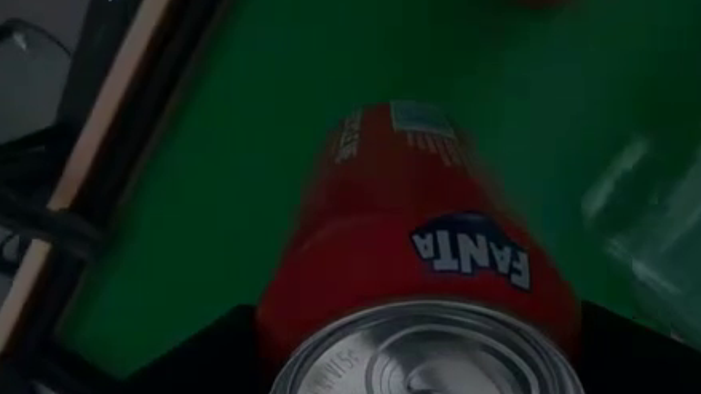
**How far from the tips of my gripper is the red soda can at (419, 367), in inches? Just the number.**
1

